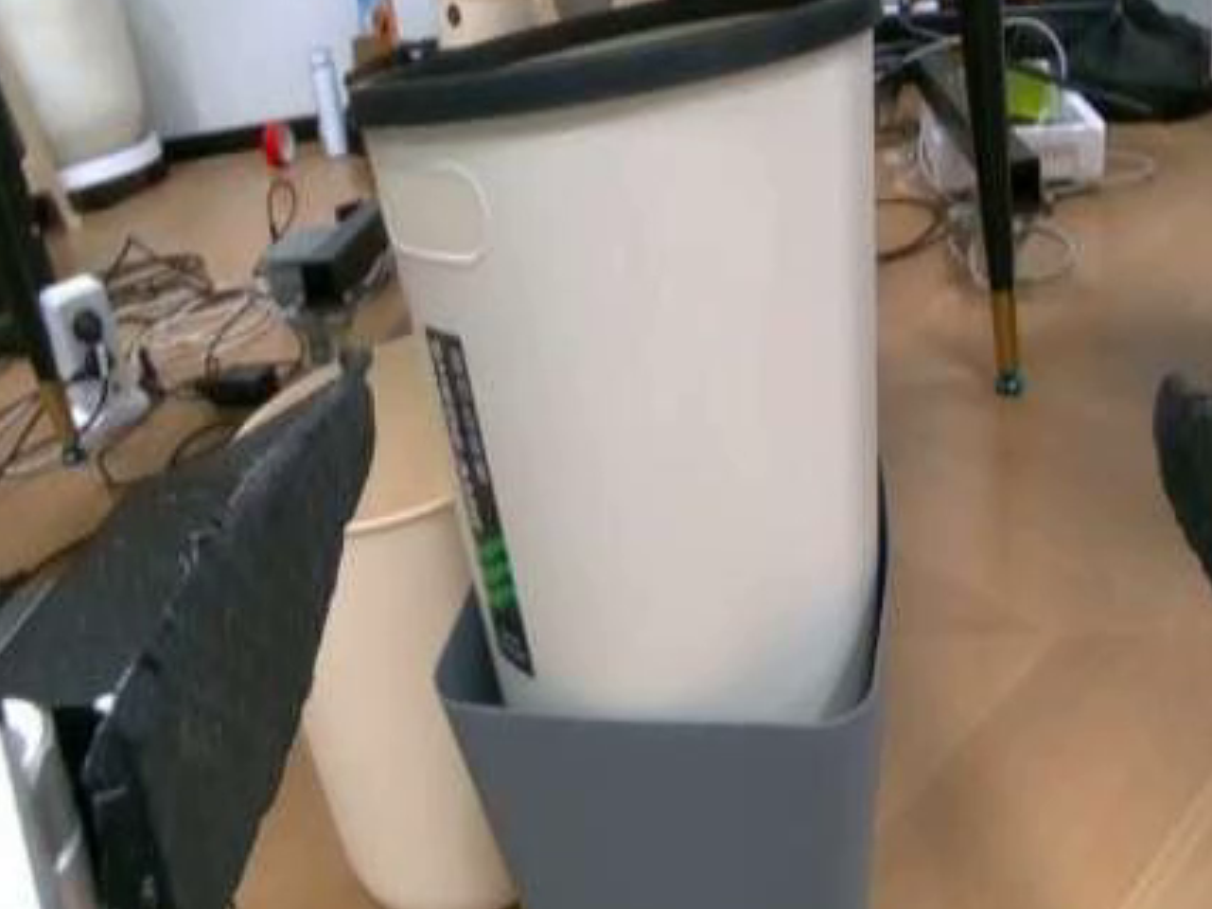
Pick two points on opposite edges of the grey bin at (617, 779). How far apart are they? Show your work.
Real size ≈ 17.6 cm
Opposite edges: (474, 783), (874, 773)
Size in pixels = √((874 - 474)² + (783 - 773)²) = 400 px
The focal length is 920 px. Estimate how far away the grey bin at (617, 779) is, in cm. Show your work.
Depth = focal length × real size / size in pixels = 920 × 17.6 / 400 = 40.5 cm
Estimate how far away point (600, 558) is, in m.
0.359
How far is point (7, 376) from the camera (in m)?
1.548
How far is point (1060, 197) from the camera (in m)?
1.507
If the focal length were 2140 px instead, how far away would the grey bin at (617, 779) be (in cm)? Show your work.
Depth = focal length × real size / size in pixels = 2140 × 17.6 / 400 = 94.2 cm
